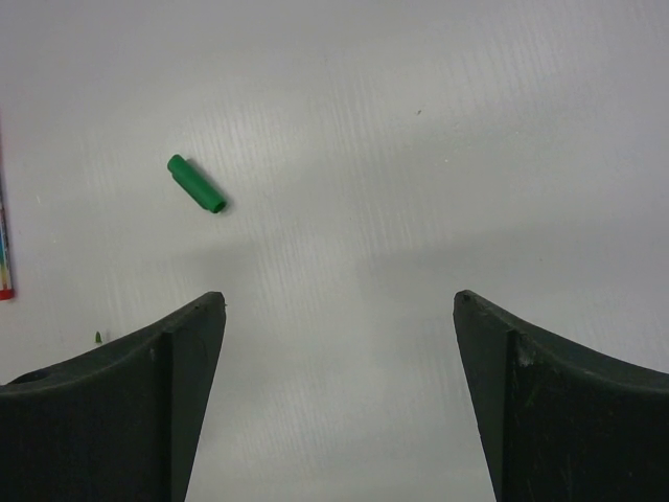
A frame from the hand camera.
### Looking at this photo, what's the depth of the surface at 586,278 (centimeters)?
19.6

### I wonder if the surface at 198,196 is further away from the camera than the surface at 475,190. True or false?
True.

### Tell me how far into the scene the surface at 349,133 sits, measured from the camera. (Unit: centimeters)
22.3

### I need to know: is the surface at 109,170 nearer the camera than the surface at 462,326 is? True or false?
False.

